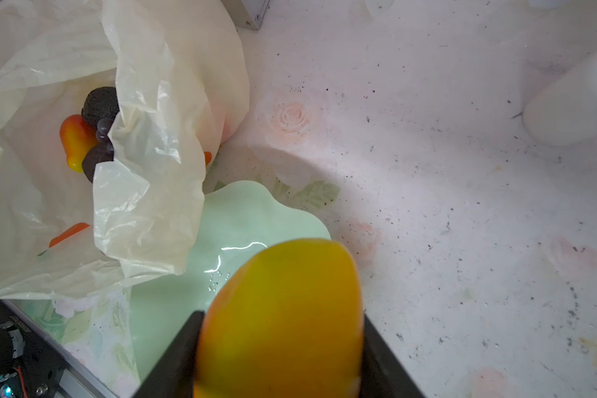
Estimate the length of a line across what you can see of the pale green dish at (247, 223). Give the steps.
Real size ≈ 19.3 cm
Edge pixels: (130, 321), (283, 205)
Size in pixels = √((283 − 130)² + (321 − 205)²) = 192 px
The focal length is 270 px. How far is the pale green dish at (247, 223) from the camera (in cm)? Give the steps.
Depth = focal length × real size / size in pixels = 270 × 19.3 / 192 = 27.1 cm
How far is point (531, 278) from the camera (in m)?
0.24
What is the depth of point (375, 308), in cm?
27.1
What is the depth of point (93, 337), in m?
0.36
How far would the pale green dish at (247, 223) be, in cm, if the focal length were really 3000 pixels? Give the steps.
Depth = focal length × real size / size in pixels = 3000 × 19.3 / 192 = 301.6 cm
